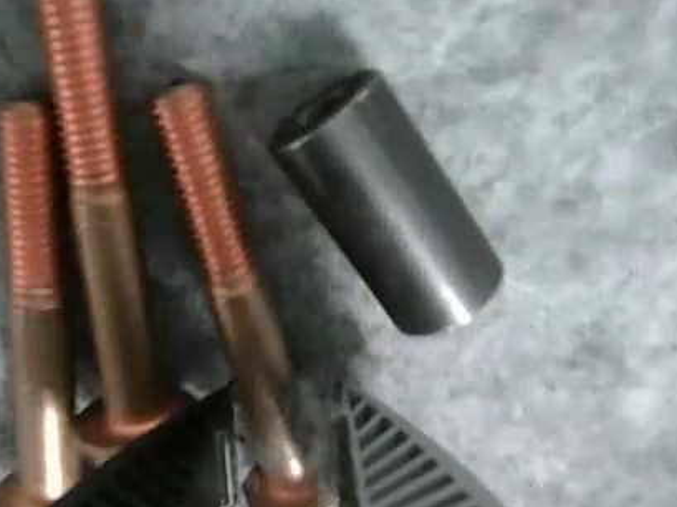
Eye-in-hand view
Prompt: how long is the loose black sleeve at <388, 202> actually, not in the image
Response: 39 mm

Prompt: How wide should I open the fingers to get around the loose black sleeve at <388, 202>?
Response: 17 mm

